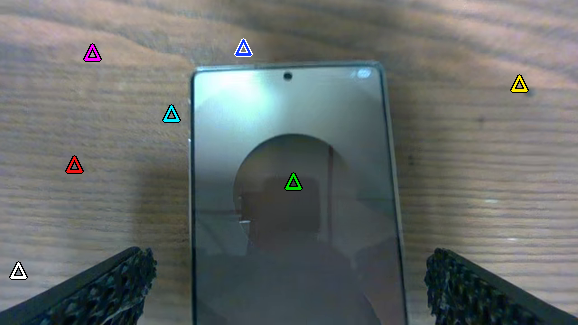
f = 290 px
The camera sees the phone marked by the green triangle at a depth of 109 millimeters.
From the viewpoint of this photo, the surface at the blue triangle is 125 millimeters away.
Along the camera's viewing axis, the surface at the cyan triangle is 118 millimeters out.
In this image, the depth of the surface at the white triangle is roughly 105 millimeters.
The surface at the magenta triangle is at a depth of 119 millimeters.
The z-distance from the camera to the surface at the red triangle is 112 millimeters.
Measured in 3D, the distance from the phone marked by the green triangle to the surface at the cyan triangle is 57 millimeters.
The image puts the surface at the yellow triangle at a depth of 134 millimeters.
